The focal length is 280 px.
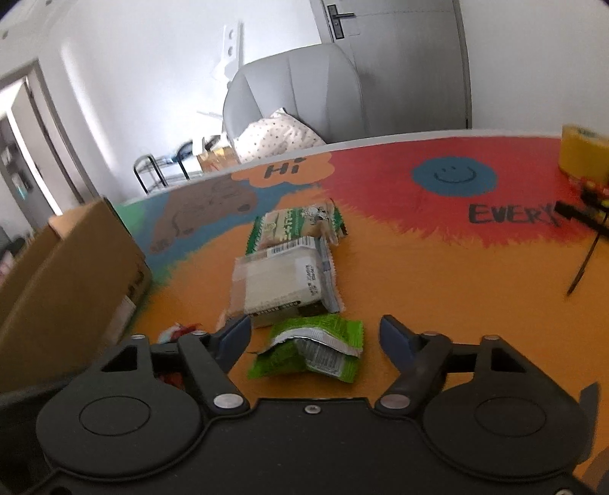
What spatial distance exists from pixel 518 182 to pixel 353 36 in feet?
5.34

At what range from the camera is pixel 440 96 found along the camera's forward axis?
4.882ft

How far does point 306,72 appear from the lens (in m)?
0.81

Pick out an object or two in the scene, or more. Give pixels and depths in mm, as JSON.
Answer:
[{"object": "green packet", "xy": [312, 352], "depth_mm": 140}]

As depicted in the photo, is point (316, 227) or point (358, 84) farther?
point (358, 84)

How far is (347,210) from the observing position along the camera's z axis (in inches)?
10.56

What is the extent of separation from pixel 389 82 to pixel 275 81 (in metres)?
1.01

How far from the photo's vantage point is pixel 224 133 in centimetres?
169.4

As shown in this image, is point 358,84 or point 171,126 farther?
point 171,126

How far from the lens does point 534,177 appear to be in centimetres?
23.6

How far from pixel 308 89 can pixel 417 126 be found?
1.13m

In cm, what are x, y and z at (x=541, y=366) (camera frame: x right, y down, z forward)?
(13.1, 6.6, 11.3)

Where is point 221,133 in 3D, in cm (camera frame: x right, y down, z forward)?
(-59.7, -76.8, 167.3)

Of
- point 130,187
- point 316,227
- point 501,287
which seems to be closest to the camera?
point 501,287

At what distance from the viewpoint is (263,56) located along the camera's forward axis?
1473 millimetres

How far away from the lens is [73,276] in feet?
0.54

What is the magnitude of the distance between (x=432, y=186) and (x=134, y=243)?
0.972ft

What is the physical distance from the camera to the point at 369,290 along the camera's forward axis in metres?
0.19
